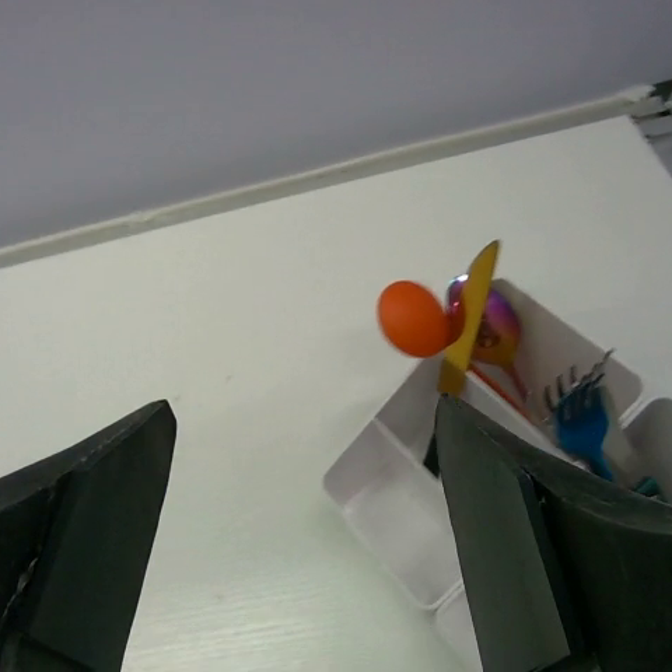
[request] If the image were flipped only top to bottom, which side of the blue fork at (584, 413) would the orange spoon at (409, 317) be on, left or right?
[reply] left
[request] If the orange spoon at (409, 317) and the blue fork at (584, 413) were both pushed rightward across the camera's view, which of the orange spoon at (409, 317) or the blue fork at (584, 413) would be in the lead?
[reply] the blue fork
